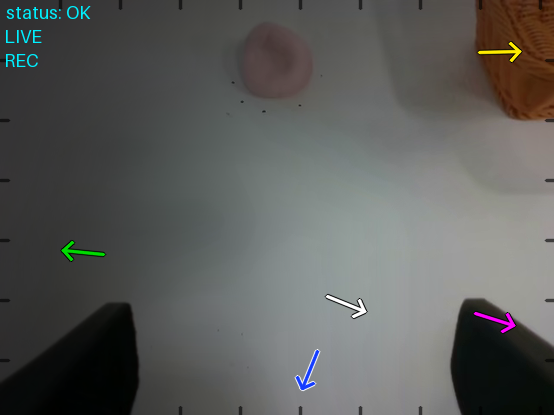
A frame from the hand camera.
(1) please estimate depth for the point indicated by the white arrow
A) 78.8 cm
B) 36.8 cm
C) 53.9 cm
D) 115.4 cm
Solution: B) 36.8 cm
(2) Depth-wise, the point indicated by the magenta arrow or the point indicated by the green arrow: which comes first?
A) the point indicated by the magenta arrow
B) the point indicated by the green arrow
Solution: A) the point indicated by the magenta arrow
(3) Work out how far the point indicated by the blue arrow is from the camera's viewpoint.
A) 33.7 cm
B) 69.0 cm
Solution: A) 33.7 cm
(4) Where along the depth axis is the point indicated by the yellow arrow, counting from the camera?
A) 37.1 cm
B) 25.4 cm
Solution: A) 37.1 cm
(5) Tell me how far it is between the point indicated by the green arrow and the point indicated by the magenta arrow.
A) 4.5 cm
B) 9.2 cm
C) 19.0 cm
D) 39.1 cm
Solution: D) 39.1 cm
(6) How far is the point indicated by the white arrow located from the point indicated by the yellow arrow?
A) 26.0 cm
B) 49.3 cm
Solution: A) 26.0 cm
